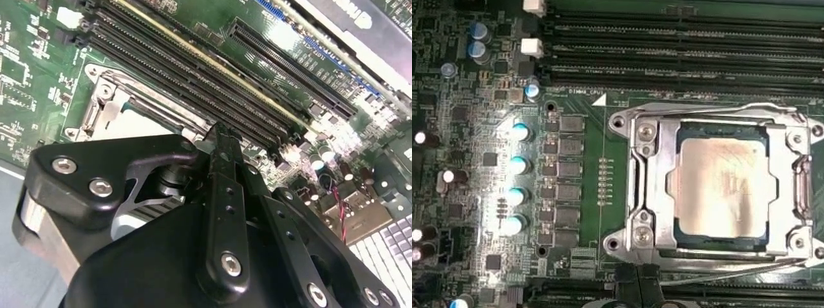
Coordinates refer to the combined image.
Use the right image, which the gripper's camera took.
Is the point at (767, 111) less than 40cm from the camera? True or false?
true

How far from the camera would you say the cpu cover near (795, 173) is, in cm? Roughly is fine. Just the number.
18

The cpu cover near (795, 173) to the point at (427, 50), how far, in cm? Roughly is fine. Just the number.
18

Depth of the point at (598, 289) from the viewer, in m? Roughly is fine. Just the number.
0.18

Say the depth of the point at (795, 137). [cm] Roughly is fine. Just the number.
18

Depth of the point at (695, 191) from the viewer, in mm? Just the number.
181

